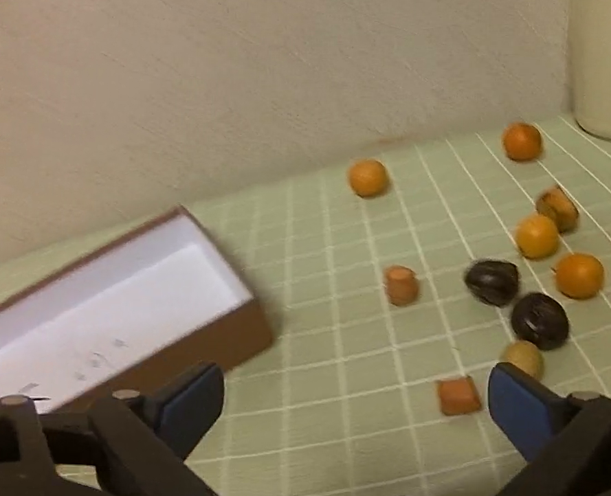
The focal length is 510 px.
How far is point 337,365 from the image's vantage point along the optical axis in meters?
0.336

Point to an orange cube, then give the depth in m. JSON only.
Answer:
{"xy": [458, 396], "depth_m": 0.264}

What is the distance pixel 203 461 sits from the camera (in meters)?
0.293

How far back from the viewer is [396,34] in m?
0.545

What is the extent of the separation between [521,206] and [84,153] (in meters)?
0.522

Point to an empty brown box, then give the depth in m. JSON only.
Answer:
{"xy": [234, 343], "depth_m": 0.350}

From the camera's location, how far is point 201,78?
57.1 cm

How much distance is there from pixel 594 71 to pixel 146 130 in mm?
523

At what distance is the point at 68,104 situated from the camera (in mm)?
579

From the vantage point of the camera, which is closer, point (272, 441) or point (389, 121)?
point (272, 441)

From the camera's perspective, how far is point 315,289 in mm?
413

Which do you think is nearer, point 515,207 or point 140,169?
point 515,207

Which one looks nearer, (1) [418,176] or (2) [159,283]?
(2) [159,283]

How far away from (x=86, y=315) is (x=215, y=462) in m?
0.255

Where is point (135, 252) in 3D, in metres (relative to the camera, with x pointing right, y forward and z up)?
(-0.176, 0.508, -0.005)

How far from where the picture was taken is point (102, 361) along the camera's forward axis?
404 millimetres

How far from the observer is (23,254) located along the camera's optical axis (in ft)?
2.239

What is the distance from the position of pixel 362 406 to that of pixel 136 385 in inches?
5.93

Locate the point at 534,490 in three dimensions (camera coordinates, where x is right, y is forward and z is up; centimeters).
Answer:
(3.2, 6.2, -3.5)
